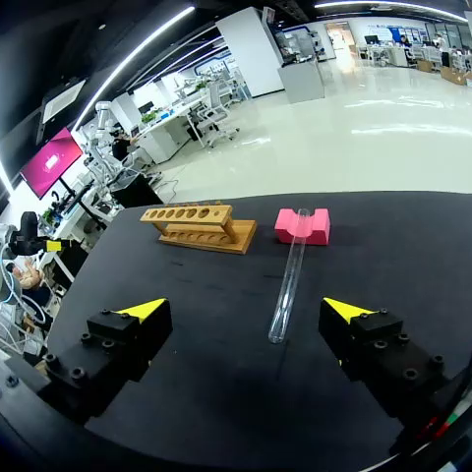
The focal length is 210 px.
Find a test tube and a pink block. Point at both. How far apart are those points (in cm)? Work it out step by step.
Test tube: at (295, 258), depth ≈ 31.3 cm
Pink block: at (315, 230), depth ≈ 29.1 cm
Gap across the image ≈ 4.9 cm
Depth gap = 31.3 − 29.1 = 2.2 cm
Total distance = √(gap across the image² + depth gap²) = √(4.9² + 2.2²) = 5.4 cm
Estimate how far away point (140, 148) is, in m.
3.313
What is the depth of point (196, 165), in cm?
282.5
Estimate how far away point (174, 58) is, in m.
4.254
